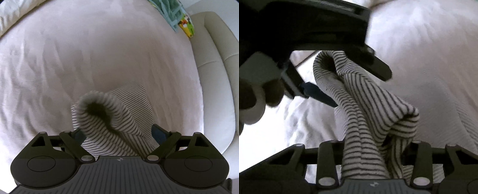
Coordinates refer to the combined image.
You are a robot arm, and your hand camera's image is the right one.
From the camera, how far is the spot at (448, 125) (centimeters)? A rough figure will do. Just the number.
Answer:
18
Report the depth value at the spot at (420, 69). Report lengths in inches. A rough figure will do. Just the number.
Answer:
12
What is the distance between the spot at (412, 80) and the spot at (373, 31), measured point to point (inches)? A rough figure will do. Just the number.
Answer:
10
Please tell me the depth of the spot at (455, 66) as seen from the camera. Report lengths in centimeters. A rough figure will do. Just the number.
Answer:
30
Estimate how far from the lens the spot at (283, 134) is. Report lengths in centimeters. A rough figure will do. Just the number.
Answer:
29
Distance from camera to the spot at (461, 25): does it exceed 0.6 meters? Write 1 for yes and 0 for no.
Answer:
0
